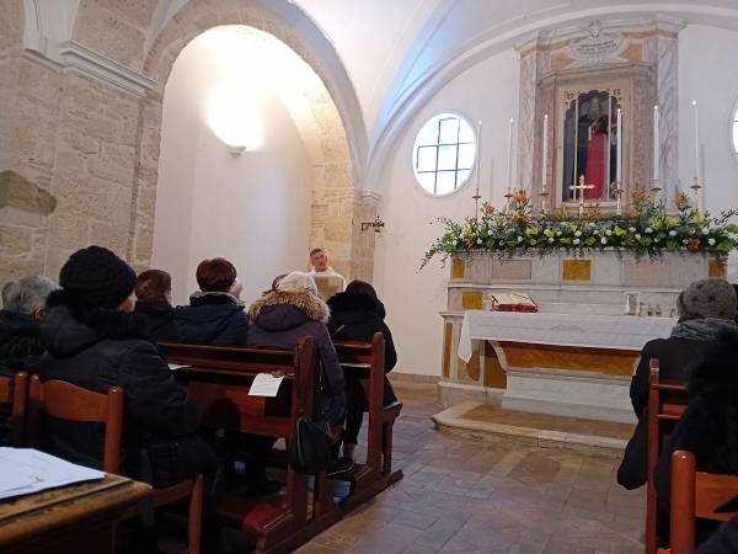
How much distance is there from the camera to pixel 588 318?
6219 millimetres

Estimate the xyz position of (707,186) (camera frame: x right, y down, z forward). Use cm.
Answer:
(524, -140, 909)

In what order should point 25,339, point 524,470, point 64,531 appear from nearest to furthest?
point 64,531, point 25,339, point 524,470

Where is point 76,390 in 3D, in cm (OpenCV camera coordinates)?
(-106, 41, 213)

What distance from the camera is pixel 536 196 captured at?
9.79m

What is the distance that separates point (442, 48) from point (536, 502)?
851 cm

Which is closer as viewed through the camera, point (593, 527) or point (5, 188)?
point (593, 527)

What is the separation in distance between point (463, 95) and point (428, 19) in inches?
67.9

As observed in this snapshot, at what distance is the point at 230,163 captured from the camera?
8.74m

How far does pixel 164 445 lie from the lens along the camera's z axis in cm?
247

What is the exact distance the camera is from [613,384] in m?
6.54

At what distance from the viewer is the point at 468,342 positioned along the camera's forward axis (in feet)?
22.1

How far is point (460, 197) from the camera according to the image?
35.0 feet

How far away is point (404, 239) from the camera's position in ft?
36.5

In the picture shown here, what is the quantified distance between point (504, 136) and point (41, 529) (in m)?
10.4

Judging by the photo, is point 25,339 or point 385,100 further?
point 385,100

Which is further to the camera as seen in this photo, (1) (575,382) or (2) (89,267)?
(1) (575,382)

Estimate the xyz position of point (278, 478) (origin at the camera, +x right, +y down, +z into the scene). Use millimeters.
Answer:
(-650, 1446, 4223)

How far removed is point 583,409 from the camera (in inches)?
259

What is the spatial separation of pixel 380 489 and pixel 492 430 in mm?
1952

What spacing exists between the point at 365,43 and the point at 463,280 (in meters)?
4.72

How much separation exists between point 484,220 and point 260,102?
165 inches

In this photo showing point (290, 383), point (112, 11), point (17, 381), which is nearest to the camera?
point (17, 381)
